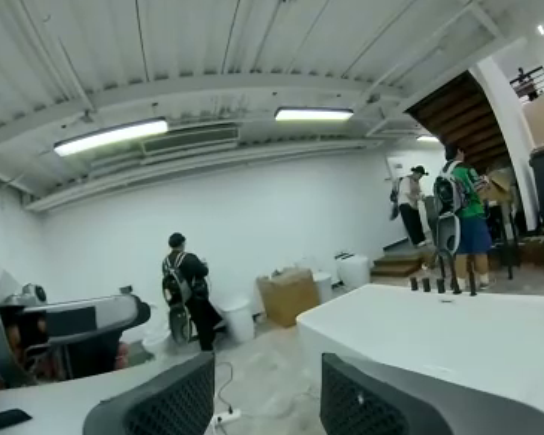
What distance is the point at (x=184, y=279) from the camera at, in m?
Answer: Its depth is about 2.39 m.
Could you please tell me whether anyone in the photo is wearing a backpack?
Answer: Yes, someone in the photo is wearing a backpack.
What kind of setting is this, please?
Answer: An indoor workshop-like room
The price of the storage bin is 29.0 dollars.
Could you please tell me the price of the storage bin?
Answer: The storage bin costs 29.0 dollars.
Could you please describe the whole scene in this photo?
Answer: The photo shows a wide, distorted view of a white-walled room with a ribbed ceiling and long fluorescent lights. A few people wearing backpacks are standing around, with a cardboard box and white bins near the wall. A large white surface is on the right, and two dark gripper fingers appear at the bottom.
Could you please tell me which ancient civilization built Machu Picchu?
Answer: Machu Picchu was built by the Inca civilization.
